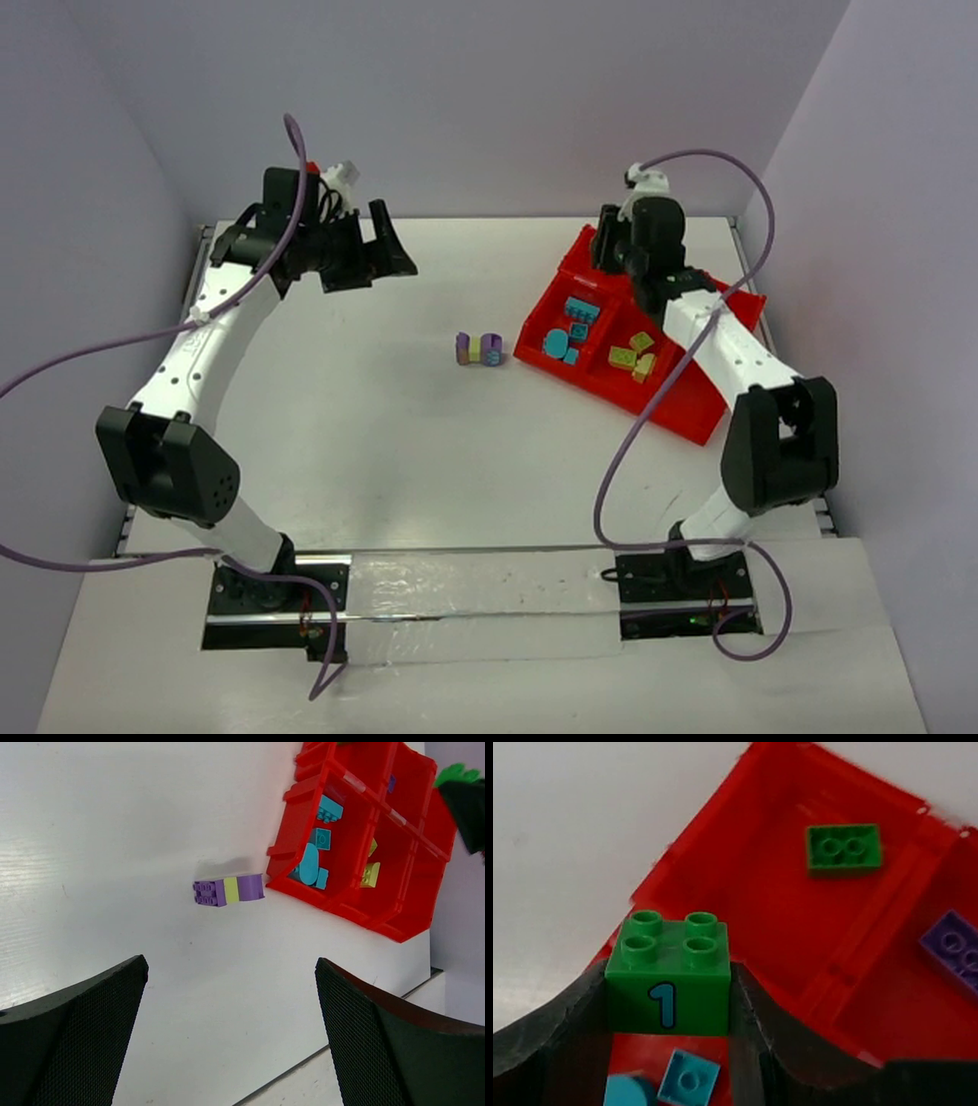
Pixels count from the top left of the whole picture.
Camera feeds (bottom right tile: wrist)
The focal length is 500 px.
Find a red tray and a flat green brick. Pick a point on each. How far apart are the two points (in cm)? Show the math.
Red tray: pixel (760, 883), depth ~ 35.9 cm
Flat green brick: pixel (844, 847), depth ~ 34.0 cm
Difference across the image ~ 5.9 cm
Depth difference = 35.9 - 34.0 = 1.9 cm
Distance = sqrt(difference across the image**2 + depth difference**2) = sqrt(5.9**2 + 1.9**2) = 6.2 cm
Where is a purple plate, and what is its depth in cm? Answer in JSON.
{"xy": [975, 954], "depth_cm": 30.5}
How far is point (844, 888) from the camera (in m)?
0.35
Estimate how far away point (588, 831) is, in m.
0.40
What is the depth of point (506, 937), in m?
0.38
